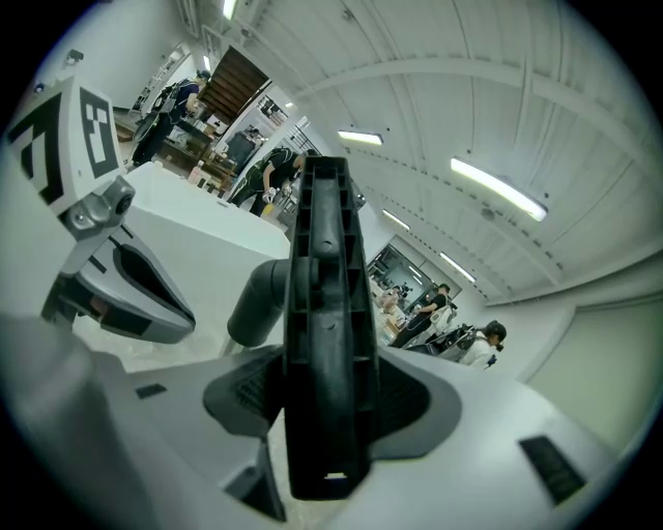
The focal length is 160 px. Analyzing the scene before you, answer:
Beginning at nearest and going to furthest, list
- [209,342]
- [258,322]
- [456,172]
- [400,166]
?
[258,322]
[209,342]
[456,172]
[400,166]

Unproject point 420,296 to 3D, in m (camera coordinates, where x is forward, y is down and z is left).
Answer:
(4.481, 0.932, -2.720)

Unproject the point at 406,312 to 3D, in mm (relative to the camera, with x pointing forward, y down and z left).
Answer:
(4661, 1459, -2368)

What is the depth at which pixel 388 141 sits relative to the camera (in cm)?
233.5

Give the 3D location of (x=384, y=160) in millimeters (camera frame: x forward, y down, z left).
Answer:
(2997, -2352, -1153)

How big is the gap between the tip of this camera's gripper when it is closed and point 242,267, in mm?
1112

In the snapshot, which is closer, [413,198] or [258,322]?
[258,322]

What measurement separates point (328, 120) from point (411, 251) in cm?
440.2

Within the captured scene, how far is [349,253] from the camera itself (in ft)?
0.368

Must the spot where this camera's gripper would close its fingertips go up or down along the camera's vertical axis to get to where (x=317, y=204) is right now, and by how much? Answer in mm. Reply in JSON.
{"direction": "up", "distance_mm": 104}

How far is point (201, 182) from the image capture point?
0.993 metres

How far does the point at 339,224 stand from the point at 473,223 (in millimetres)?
3493

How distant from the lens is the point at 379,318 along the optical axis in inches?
159.33

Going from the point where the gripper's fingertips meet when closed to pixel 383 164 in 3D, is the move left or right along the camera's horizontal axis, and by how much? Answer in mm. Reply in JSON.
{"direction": "right", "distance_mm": 1139}

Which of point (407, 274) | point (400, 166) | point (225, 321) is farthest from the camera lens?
point (407, 274)

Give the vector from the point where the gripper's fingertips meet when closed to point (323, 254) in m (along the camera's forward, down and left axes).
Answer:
(0.003, -0.062, -0.001)

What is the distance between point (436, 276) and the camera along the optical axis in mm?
4289

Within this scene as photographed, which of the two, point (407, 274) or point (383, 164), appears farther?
point (407, 274)

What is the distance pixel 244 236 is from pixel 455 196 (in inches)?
118.18

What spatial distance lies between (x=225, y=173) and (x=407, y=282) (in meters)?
5.791

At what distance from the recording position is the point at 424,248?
4.518 meters

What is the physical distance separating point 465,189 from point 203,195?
3.311 m

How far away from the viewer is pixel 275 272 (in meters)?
0.103

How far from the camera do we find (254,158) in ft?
9.743

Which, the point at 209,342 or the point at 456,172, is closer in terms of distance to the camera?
the point at 209,342

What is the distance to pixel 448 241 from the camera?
3763 millimetres
